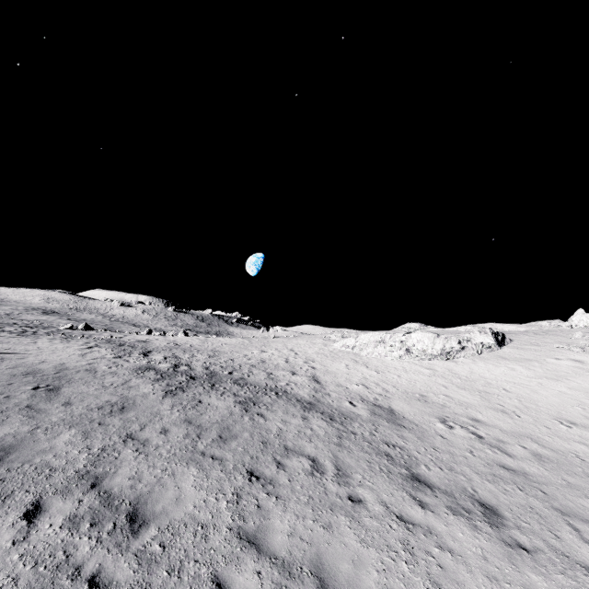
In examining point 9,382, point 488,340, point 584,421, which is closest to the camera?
point 9,382

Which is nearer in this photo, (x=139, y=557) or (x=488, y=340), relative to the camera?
(x=139, y=557)

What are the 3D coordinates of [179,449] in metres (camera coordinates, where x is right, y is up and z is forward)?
(-3.50, -4.74, 9.00)

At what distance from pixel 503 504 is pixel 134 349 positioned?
26.6 meters

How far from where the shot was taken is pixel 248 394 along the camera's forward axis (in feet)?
50.4

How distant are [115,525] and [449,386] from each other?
64.2 feet

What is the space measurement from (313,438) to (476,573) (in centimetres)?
591

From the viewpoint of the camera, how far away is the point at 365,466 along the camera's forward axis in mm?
9719

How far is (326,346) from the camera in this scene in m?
33.1

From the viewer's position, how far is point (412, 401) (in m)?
16.7

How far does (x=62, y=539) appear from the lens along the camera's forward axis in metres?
5.44

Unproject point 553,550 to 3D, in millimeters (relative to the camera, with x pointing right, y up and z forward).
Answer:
(6268, -6201, 7125)

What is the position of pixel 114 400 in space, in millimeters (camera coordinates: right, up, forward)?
(-7241, -4278, 11852)

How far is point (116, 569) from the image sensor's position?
5.09m

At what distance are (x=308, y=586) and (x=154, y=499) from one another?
3.84m

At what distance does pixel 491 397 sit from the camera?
57.9 feet

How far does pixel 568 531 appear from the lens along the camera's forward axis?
783cm

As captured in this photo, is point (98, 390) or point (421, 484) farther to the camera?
point (98, 390)

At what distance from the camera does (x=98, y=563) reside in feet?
16.8

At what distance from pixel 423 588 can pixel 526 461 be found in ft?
27.4

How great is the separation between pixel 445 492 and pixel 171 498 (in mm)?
7813

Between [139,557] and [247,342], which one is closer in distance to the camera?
[139,557]

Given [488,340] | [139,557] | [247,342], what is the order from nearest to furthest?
1. [139,557]
2. [488,340]
3. [247,342]
